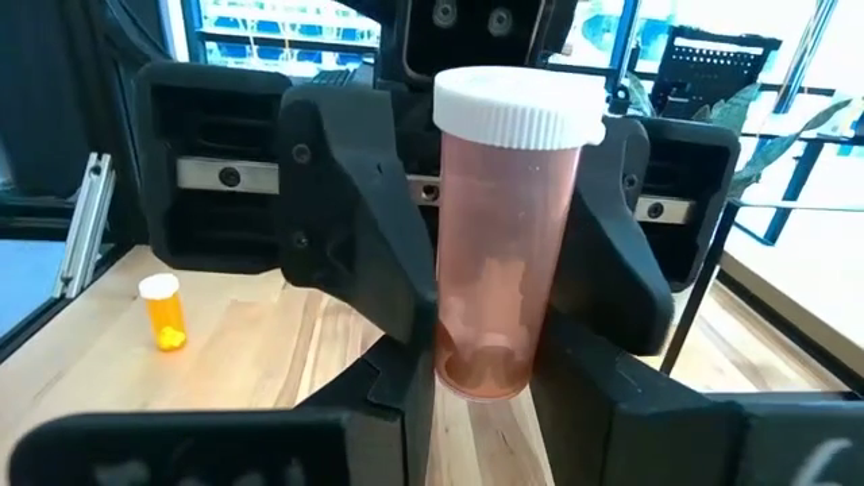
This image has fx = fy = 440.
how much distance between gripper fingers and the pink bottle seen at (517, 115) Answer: ~5.6 centimetres.
